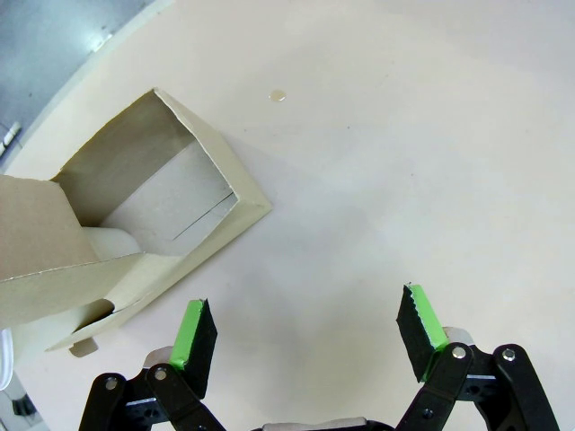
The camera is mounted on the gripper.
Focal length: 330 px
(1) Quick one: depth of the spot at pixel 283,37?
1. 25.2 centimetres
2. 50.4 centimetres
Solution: 1. 25.2 centimetres
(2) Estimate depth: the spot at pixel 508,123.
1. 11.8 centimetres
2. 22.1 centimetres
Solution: 2. 22.1 centimetres
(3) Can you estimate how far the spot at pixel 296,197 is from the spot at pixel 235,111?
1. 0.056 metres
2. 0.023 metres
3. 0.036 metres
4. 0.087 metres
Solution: 4. 0.087 metres
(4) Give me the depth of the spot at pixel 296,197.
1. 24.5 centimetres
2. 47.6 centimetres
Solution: 1. 24.5 centimetres
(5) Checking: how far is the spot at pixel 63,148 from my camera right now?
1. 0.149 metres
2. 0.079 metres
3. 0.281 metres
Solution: 3. 0.281 metres
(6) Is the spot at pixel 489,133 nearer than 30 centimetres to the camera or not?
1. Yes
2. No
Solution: 1. Yes
